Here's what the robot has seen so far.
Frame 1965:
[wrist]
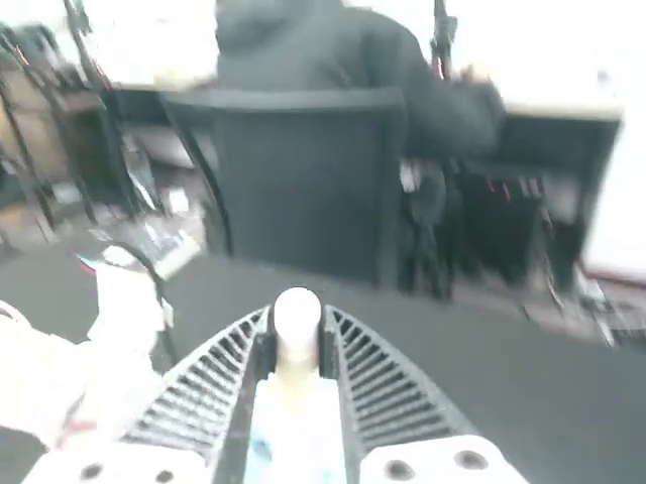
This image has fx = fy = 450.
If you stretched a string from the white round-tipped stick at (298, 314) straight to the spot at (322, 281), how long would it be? ~18 inches
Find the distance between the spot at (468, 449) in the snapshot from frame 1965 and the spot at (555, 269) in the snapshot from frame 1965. It's about 70 inches.
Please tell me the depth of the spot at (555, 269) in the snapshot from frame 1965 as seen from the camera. Roughly 65 inches from the viewpoint.
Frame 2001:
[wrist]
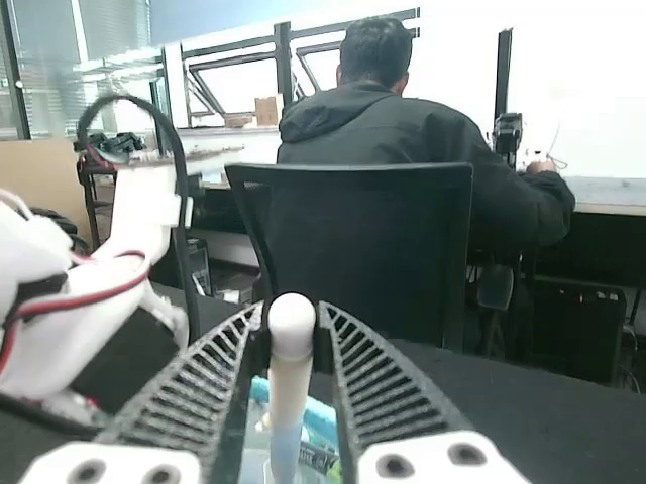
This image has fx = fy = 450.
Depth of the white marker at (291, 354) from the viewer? Roughly 5 inches from the viewpoint.
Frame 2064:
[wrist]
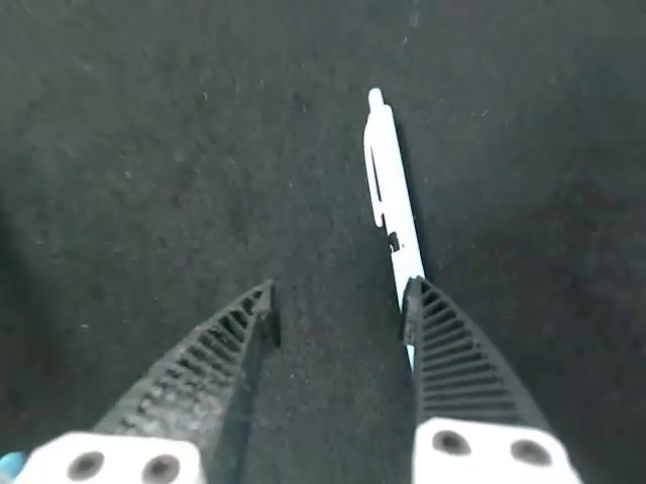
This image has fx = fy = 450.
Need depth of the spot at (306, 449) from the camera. Roughly 6 inches.
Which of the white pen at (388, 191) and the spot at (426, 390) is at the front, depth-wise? The spot at (426, 390) is closest.
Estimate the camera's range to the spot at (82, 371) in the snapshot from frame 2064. Looks like 7 inches.
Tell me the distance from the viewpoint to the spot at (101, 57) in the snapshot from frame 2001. It's about 120 inches away.
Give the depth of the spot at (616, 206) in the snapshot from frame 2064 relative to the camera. Around 7 inches.
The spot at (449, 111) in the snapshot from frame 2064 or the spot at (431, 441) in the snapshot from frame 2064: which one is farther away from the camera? Looks like the spot at (449, 111) in the snapshot from frame 2064.
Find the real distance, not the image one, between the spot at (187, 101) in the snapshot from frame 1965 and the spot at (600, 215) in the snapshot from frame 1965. Roughly 54 inches in a straight line.
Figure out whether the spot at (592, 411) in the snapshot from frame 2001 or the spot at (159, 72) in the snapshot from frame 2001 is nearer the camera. The closer one is the spot at (592, 411) in the snapshot from frame 2001.
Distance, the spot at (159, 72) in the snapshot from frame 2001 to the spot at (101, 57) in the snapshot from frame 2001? About 17 inches, straight-line.
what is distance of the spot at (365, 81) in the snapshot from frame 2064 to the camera The depth is 8 inches.
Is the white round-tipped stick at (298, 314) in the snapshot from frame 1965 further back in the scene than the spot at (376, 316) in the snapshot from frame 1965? nope
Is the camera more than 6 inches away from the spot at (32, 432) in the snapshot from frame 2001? yep
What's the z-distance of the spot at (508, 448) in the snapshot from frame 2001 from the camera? It's about 13 inches away.
